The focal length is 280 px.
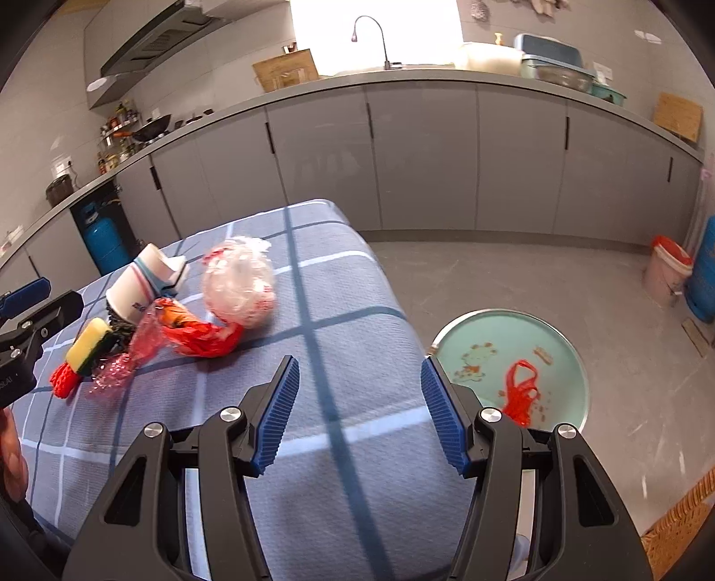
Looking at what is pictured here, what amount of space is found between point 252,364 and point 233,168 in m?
1.227

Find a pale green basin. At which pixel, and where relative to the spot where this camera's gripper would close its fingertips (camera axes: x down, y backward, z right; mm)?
(558, 344), offset (32, -172, 274)

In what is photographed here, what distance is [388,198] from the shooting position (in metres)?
1.125

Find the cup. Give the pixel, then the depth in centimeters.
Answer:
(143, 281), 24.8 centimeters

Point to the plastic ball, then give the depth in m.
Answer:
(238,286), 0.213 m

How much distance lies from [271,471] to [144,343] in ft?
0.534

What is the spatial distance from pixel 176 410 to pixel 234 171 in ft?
4.090

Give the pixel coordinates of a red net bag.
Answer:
(520,393)

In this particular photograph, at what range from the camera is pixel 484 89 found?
73.6 centimetres

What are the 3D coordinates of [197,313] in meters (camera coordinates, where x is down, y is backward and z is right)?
(0.022, -0.277, -0.183)

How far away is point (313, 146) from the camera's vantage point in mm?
1018

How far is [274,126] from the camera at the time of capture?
971 millimetres

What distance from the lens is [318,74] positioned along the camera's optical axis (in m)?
1.139

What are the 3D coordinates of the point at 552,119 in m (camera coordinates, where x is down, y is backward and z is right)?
(-0.695, -0.725, 0.773)

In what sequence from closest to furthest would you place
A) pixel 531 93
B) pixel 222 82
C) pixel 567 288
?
pixel 531 93 < pixel 567 288 < pixel 222 82

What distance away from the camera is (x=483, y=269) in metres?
1.049

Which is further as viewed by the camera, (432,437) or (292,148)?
(292,148)

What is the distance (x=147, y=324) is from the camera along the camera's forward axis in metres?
0.197

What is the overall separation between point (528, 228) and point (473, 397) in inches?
50.48

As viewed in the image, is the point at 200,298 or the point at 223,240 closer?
the point at 200,298

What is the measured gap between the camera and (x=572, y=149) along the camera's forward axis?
2.538ft
